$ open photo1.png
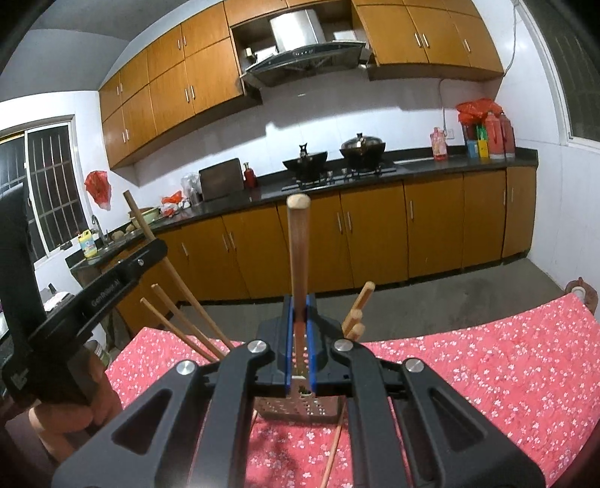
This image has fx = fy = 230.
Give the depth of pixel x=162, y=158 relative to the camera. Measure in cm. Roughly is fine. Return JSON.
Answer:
{"result_cm": 192}
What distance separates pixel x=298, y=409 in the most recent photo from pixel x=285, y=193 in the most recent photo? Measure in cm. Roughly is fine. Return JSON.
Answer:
{"result_cm": 122}
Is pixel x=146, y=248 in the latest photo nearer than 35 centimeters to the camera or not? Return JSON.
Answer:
{"result": true}
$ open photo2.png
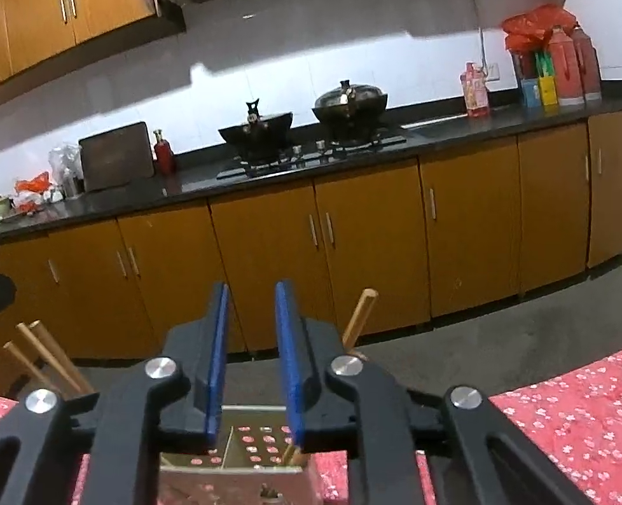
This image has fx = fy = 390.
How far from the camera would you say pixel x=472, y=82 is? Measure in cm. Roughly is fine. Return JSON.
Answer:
{"result_cm": 163}
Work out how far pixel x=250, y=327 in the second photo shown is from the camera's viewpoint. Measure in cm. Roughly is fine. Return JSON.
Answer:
{"result_cm": 152}
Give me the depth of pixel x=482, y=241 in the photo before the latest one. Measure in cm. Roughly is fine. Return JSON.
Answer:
{"result_cm": 120}
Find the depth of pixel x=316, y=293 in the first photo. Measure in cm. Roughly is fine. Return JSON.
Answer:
{"result_cm": 158}
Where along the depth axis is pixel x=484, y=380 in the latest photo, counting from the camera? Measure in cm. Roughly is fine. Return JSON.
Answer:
{"result_cm": 121}
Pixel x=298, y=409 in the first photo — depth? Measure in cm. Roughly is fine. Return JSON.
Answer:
{"result_cm": 25}
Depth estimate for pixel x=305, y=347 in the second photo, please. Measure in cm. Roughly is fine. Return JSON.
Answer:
{"result_cm": 10}
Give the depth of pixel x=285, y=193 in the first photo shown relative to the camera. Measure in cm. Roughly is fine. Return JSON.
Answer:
{"result_cm": 135}
